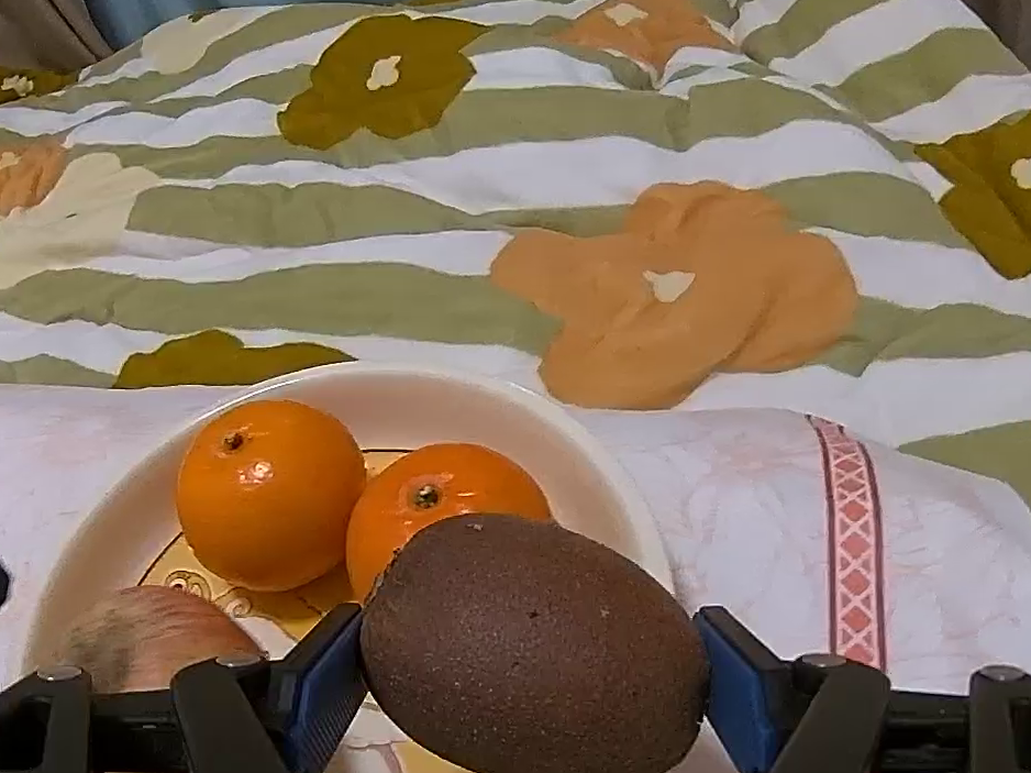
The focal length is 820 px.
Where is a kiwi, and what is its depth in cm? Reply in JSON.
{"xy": [535, 653], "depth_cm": 11.5}
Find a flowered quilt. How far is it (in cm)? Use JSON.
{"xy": [469, 191], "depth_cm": 72.3}
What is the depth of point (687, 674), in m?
0.120
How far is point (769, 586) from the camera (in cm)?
23.5
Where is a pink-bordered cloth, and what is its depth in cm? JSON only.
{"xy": [744, 499], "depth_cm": 25.6}
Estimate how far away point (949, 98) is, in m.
0.721
